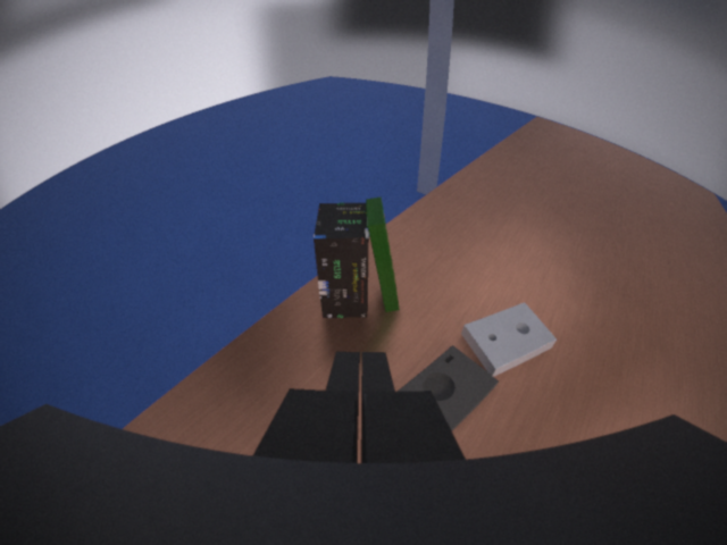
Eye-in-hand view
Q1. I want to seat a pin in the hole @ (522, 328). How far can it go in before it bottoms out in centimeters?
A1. 1

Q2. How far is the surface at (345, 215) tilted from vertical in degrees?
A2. 90

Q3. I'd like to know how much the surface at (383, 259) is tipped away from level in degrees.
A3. 90

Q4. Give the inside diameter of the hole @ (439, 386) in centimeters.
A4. 3

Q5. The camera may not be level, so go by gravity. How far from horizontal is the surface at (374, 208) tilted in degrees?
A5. 11

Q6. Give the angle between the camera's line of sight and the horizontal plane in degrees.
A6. 41

